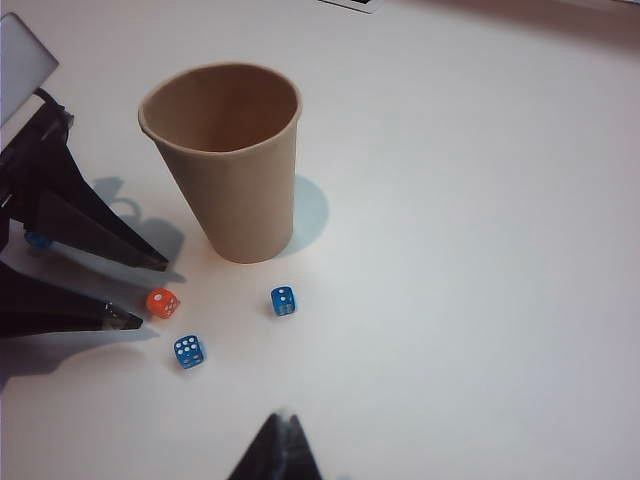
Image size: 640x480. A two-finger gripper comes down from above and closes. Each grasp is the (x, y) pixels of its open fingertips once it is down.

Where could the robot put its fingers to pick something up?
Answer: [[145, 170], [315, 135]]

